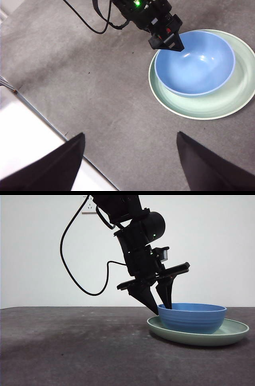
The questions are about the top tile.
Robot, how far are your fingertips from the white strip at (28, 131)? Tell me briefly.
395 millimetres, roughly.
